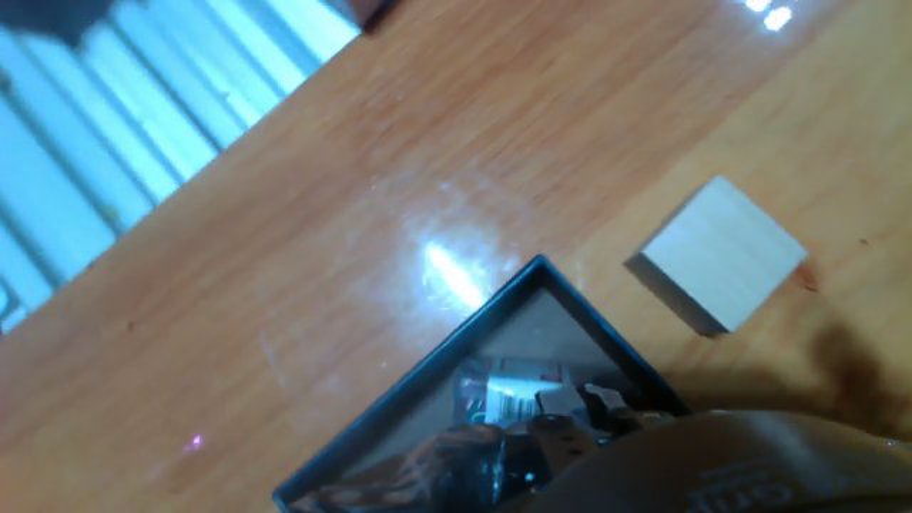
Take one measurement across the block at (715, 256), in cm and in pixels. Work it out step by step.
Real span ~ 5.2 cm
Edges: (672, 215), (762, 302)
Span in the image = sqrt((762 - 672)**2 + (302 - 215)**2) = 125 px
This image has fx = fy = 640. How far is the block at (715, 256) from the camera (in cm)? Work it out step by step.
Depth = focal length * real span / span in the image = 640 * 5.2 / 125 = 26.6 cm
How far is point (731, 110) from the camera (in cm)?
33.4
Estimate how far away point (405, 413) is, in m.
0.33
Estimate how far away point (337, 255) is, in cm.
34.0
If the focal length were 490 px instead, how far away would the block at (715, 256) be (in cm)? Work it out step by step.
Depth = focal length * real span / span in the image = 490 * 5.2 / 125 = 20.4 cm
